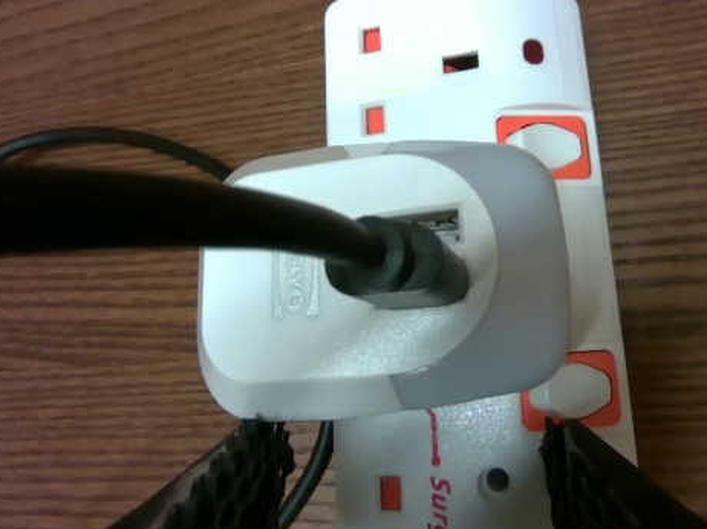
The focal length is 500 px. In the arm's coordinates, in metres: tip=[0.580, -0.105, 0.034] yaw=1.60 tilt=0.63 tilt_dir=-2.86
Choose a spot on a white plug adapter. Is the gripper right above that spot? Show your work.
White plug adapter: at (312, 355)
Spot straight below the gripper: (434, 433)
Error right in the image: about -0.014 m
Error up in the image: about 0.016 m
Image right, in the arm's axes = (cos(yaw), sin(yaw)) = (cos(1.60), sin(1.60)) = (-0.029, 1.000)
Image up, in the arm's axes = (-sin(yaw), cos(yaw)) = (-1.000, -0.029)
Move = error right * image right + error up * image up = -0.014 * (-0.029, 1.000) + 0.016 * (-1.000, -0.029) = (-0.016, -0.014) m
New position = tip + move = (0.580, -0.105) + (-0.016, -0.014) = (0.564, -0.119) m
Length of the move = sqrt((-0.016)^2 + (-0.014)^2) = 0.021 m
Lined up (within 0.02 m)? 0.021 >= 0.02, so no
